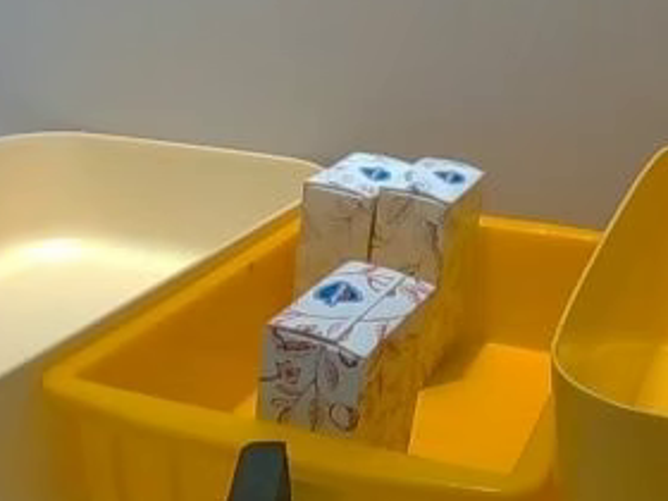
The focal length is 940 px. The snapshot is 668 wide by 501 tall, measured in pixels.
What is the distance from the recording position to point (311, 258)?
453mm

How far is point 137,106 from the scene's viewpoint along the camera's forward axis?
0.624m

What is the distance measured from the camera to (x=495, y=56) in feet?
1.661

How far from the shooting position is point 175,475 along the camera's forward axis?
32.0 cm

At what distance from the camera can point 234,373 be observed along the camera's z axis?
1.447ft

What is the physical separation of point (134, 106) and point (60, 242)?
10.7 centimetres

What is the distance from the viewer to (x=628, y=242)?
38.2cm

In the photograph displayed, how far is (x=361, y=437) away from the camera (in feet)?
0.967

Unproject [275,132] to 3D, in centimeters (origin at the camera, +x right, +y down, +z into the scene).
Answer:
(-3.5, -7.2, 58.4)

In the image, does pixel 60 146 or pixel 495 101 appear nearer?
pixel 495 101

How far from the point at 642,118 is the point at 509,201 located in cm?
8.9

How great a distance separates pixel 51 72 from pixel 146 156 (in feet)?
0.298

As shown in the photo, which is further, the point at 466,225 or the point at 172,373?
the point at 466,225

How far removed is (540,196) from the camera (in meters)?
0.519

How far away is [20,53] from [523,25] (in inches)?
13.65

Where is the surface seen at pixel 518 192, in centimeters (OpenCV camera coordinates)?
(10.5, -3.3, 52.4)

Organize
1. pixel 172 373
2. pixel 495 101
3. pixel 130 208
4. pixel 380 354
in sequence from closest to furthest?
1. pixel 380 354
2. pixel 172 373
3. pixel 495 101
4. pixel 130 208

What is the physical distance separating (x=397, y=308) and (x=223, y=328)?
136mm

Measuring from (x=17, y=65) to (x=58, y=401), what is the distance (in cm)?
39.0

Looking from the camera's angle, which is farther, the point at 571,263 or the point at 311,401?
the point at 571,263

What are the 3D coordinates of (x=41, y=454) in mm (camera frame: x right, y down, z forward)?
(-104, 74, 346)

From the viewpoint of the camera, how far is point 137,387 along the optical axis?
1.222 feet

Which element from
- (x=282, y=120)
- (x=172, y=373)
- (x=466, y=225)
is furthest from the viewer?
(x=282, y=120)
